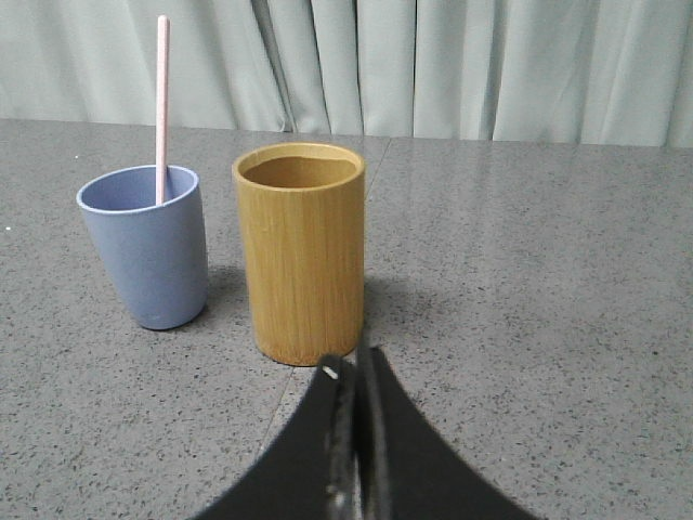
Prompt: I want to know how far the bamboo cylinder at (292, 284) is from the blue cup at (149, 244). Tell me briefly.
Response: My estimate is 0.101 metres.

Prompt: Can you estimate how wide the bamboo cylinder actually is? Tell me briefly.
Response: 0.075 metres, roughly.

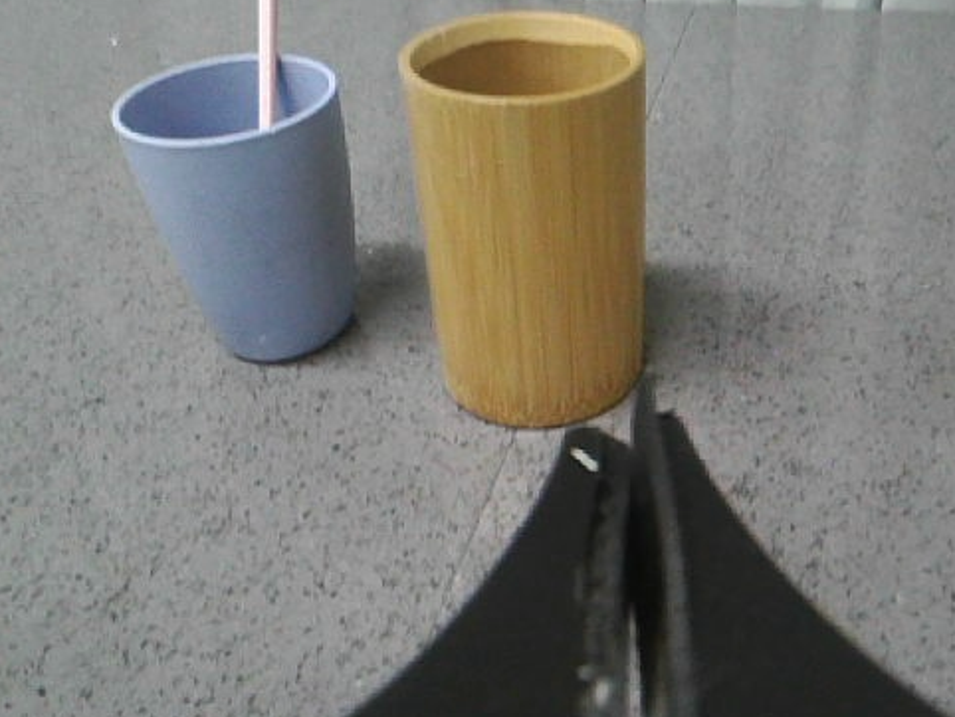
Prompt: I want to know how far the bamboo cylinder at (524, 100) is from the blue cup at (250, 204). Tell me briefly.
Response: My estimate is 0.118 metres.

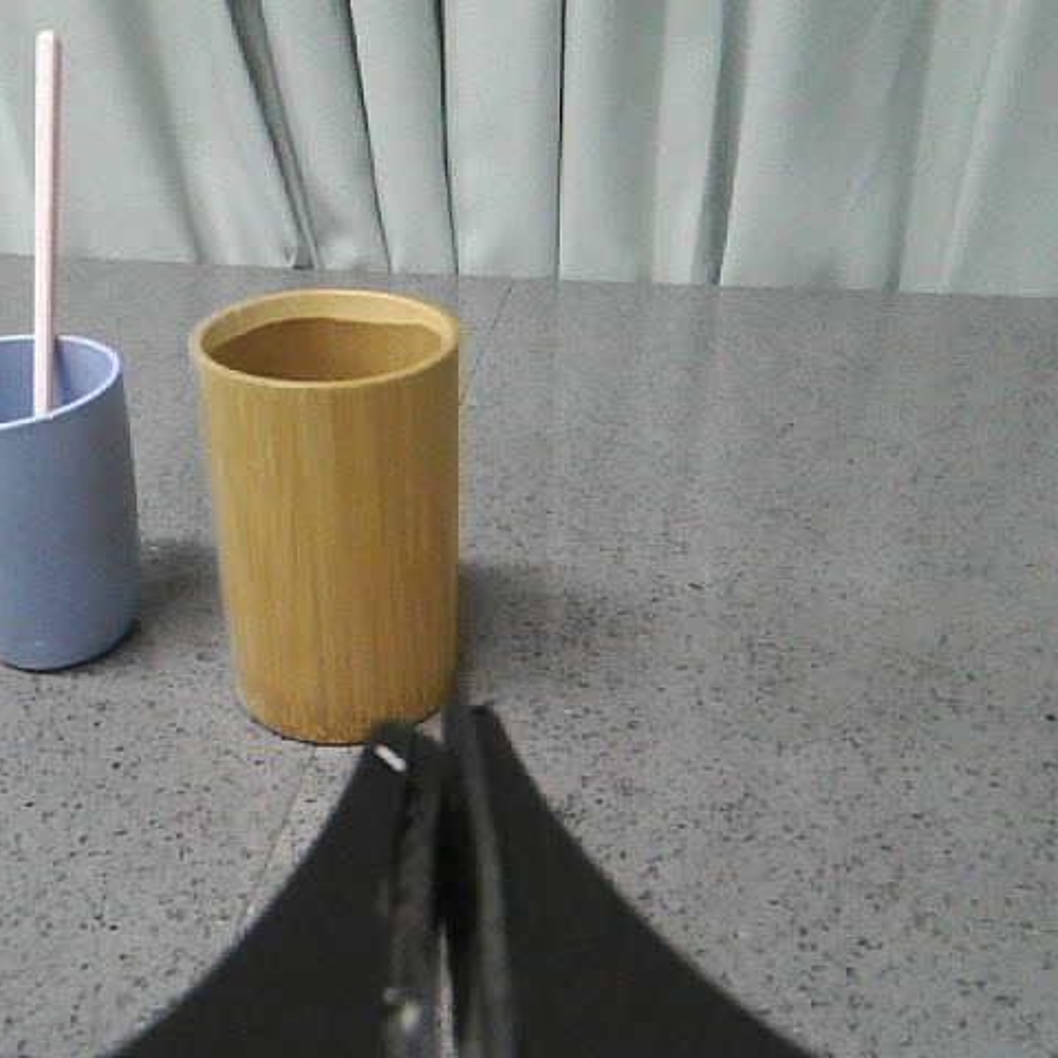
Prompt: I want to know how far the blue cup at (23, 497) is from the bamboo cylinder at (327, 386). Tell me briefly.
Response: My estimate is 0.119 metres.

